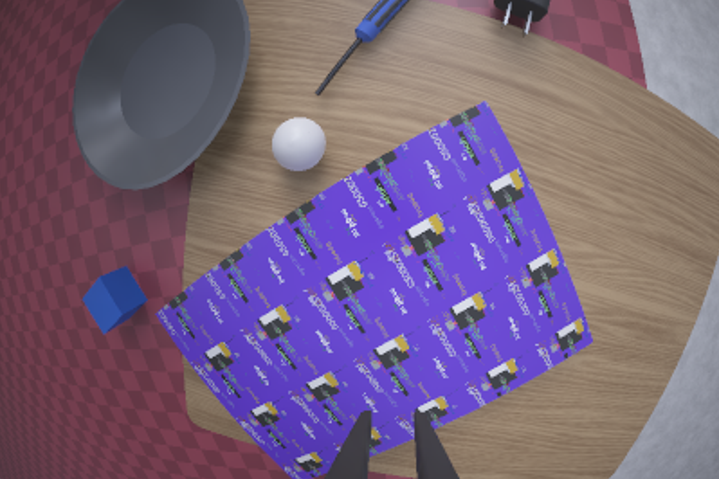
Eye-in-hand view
<question>how do i move the hand so it points straight at the plate located at (161, 78), left/right and up/down</question>
<answer>left by 14.8 cm / up by 13.9 cm</answer>
<question>Sideways move to line up with the spot at pixel (473, 474), please.</question>
<answer>right by 6.2 cm</answer>
<question>Where does the screwdriver located at (390, 6) sit relative to the end effector, in its frame, along all three axes?</question>
<answer>left by 0.3 cm / up by 16.1 cm / forward by 10.6 cm</answer>
